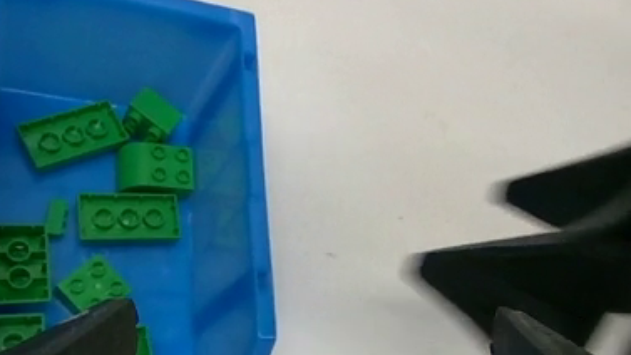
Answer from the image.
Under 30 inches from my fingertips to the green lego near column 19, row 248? yes
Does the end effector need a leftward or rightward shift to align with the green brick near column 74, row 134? left
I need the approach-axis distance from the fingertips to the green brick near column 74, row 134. 24.3 centimeters
